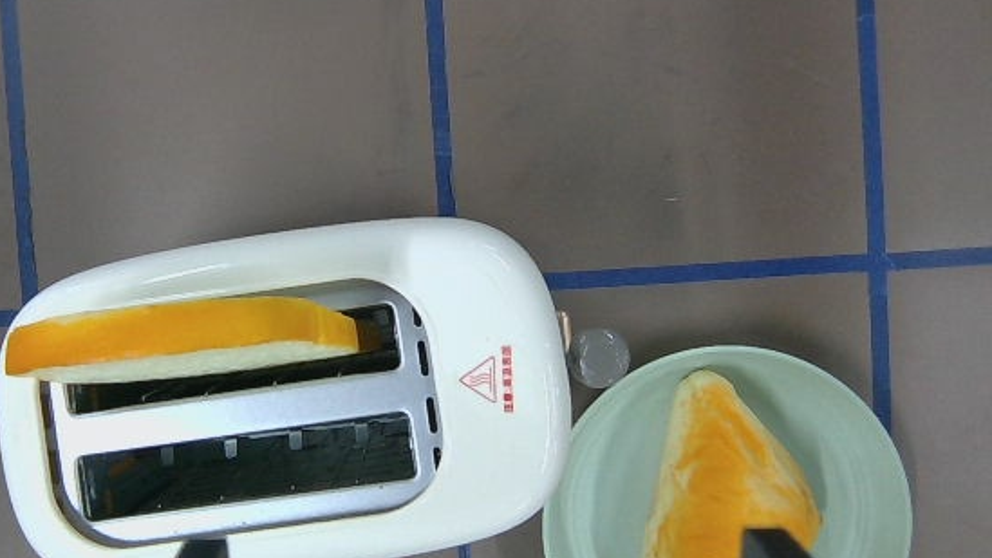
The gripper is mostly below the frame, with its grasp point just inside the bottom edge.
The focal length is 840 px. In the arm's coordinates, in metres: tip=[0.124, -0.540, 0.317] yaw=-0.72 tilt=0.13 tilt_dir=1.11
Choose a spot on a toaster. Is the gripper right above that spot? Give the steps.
Toaster: pixel (416, 445)
Going straight down, the gripper lands at: (465, 407)
Gap right in the image ≈ -0.019 m
Gap up in the image ≈ -0.015 m
Image right, in the arm's axes = (cos(yaw), sin(yaw)) = (cos(-0.72), sin(-0.72)) = (0.752, -0.659)
Image up, in the arm's axes = (-sin(yaw), cos(yaw)) = (0.659, 0.752)
Move = gap right × image right + gap up × image up = -0.019 × (0.752, -0.659) + (-0.015) × (0.659, 0.752) = (-0.024, 0.001) m
New position = tip + move = (0.124, -0.540) + (-0.024, 0.001) = (0.100, -0.539) m
Distance to move = √((-0.024)² + 0.001²) = 0.024 m
Lined up (within 0.02 m)? 0.024 ≥ 0.02, so no
